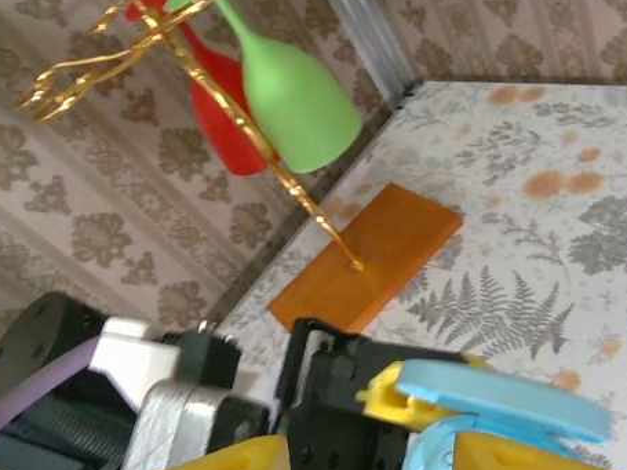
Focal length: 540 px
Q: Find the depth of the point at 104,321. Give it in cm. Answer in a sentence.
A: The distance between the lens and the point at 104,321 is 23.1 centimeters.
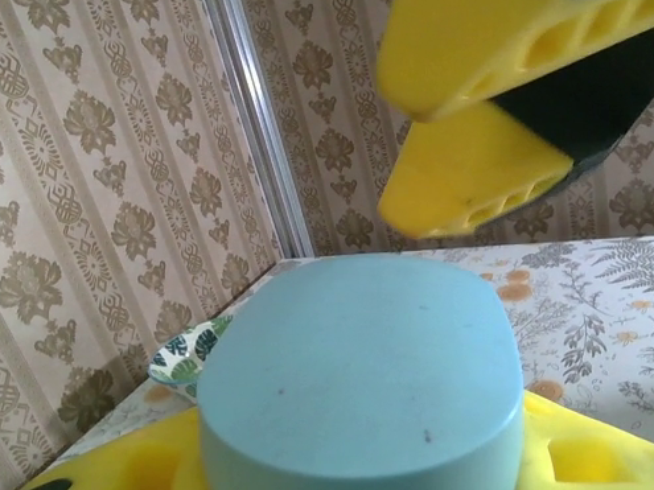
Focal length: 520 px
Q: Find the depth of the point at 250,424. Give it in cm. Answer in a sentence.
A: The distance between the lens and the point at 250,424 is 5.4 centimeters.
